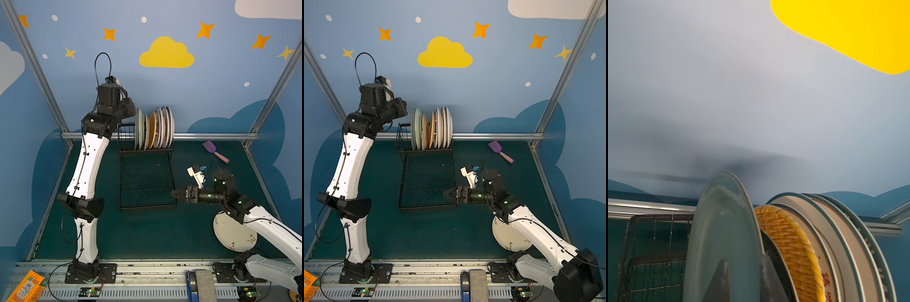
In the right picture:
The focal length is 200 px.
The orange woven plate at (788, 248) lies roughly 15cm from the fingertips.
